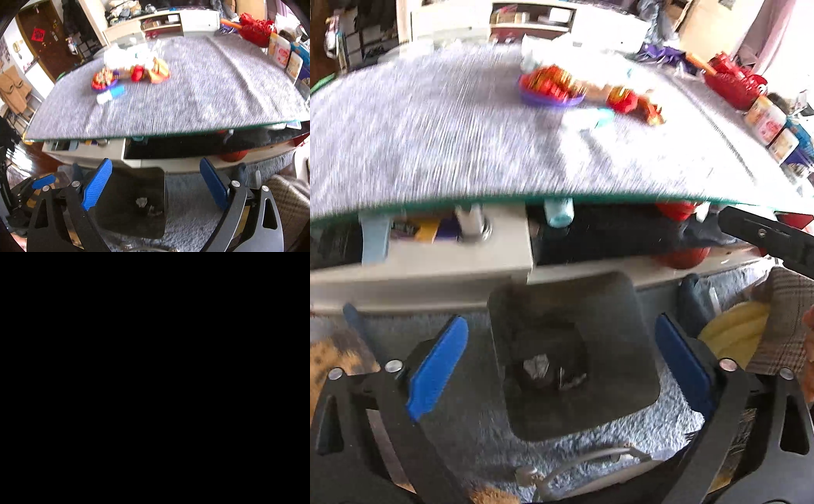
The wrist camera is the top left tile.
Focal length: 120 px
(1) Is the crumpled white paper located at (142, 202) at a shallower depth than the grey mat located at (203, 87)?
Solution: Nope.
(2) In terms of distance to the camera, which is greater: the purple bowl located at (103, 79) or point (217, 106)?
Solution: I think the purple bowl located at (103, 79).
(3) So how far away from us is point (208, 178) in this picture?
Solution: I'd say 88 millimetres.
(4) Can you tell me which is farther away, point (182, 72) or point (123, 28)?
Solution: Point (123, 28) is further.
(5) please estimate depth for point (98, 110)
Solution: 214 millimetres.
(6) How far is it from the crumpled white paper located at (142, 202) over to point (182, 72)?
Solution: Somewhere around 477 millimetres.
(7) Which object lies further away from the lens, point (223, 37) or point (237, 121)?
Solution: My answer is point (223, 37).
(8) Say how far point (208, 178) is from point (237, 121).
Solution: 97 millimetres
